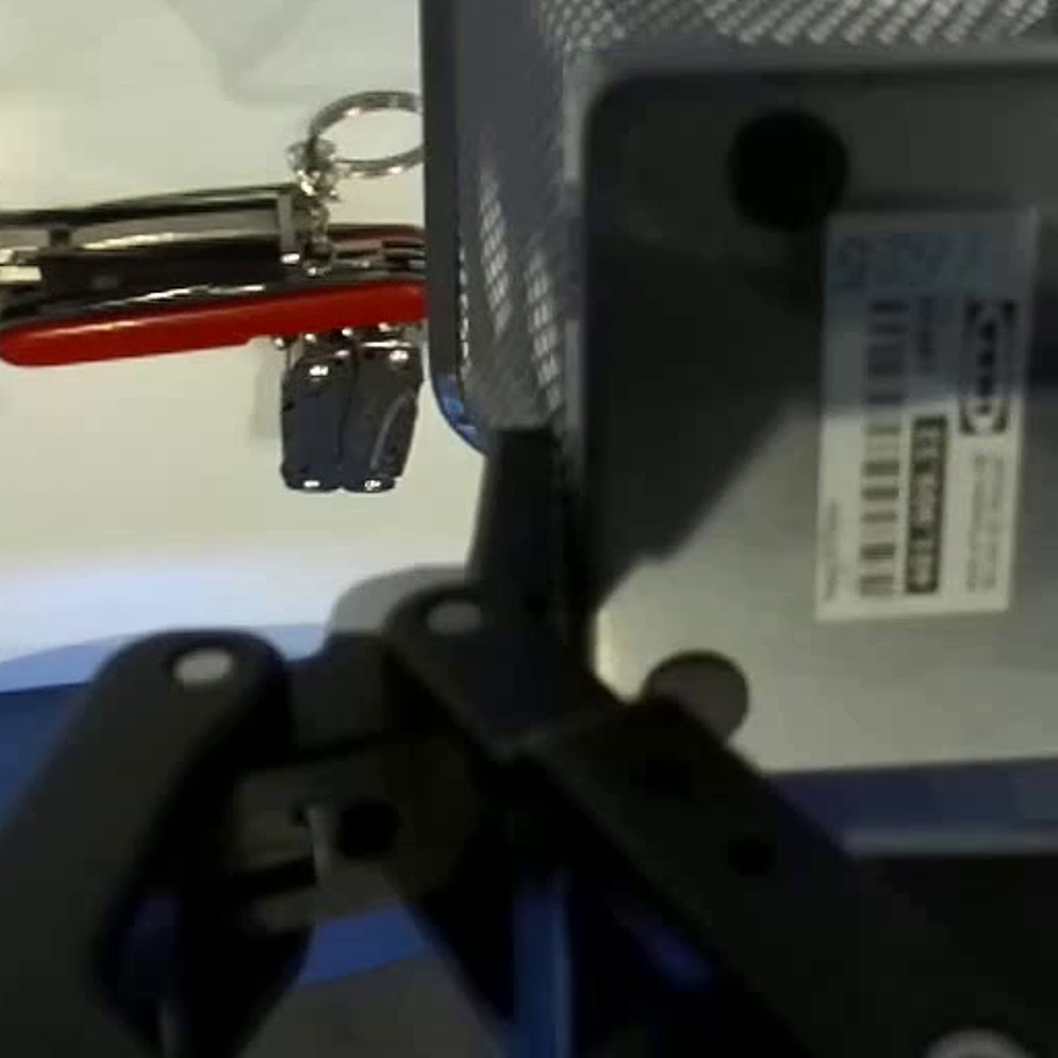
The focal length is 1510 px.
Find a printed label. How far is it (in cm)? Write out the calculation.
Location: (931, 271)
Edges: (824, 413), (1022, 419)
Span in the image = sqrt((1022 - 824)^2 + (419 - 413)^2) = 198 px
True span ≈ 1.8 cm
Distance = focal length * true span / span in the image = 1510 * 1.8 / 198 = 13.7 cm
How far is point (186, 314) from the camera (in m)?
0.299
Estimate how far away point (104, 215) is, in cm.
28.7
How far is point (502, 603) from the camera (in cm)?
12.1
